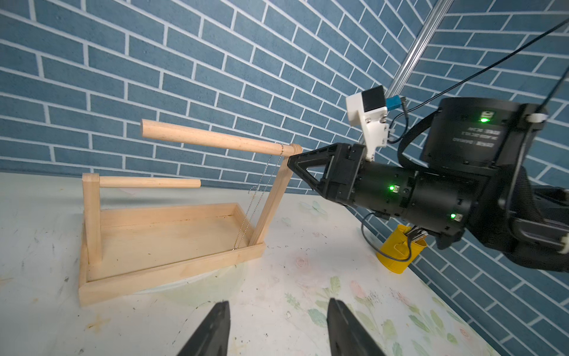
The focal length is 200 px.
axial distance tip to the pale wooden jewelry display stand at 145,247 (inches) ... 8.6
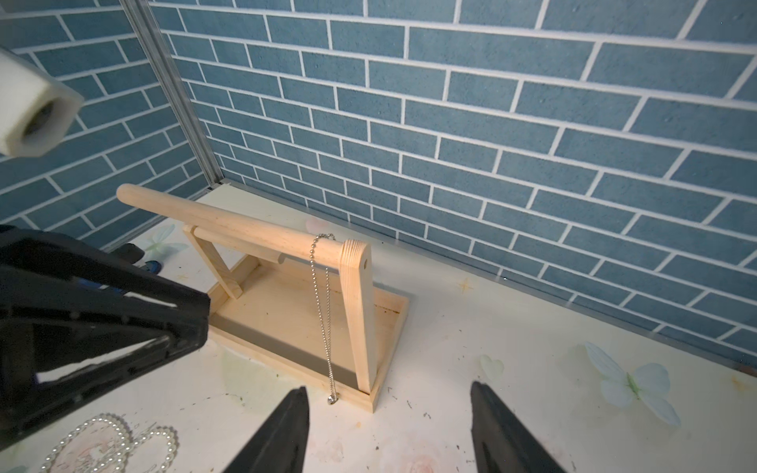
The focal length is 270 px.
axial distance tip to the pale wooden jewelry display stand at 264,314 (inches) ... 10.9
